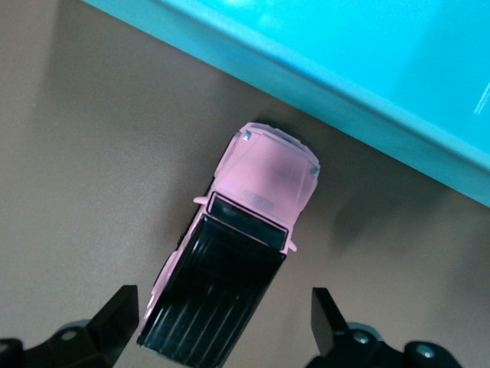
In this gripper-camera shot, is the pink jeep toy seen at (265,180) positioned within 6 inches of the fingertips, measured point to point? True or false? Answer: true
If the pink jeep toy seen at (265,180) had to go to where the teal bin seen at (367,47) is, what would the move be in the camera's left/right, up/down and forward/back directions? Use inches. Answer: right by 2.4 inches, then up by 3.0 inches, then forward by 1.0 inches
